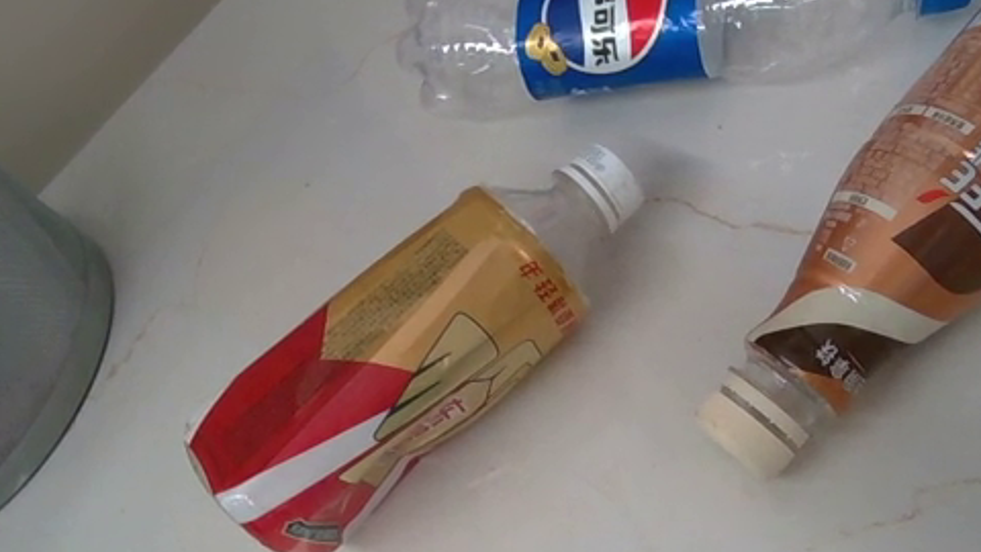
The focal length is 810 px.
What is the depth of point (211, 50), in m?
0.532
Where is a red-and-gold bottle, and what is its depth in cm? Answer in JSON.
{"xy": [401, 364], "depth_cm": 26.3}
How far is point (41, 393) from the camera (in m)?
0.402
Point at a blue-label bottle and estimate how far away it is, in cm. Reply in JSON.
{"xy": [677, 11], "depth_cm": 30.3}
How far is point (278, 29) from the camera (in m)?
0.510
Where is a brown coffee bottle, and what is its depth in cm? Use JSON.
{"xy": [922, 221], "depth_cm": 22.3}
